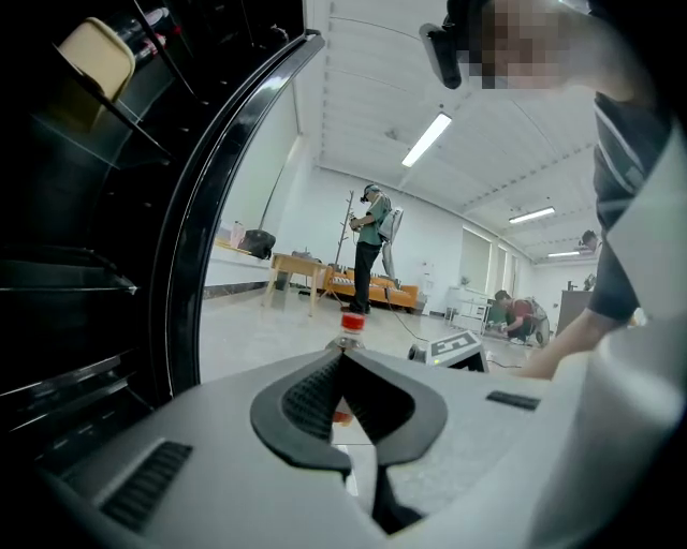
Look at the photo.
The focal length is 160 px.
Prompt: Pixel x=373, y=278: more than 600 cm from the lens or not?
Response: No

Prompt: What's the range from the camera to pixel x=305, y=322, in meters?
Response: Around 1.099 m.

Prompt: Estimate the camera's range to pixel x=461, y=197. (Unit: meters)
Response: 3.225 m from the camera.

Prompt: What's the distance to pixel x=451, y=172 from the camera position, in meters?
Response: 2.571 m, roughly.

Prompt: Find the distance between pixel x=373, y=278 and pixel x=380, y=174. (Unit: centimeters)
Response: 240.6 cm

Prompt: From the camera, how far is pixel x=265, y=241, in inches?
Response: It's about 66.4 in away.

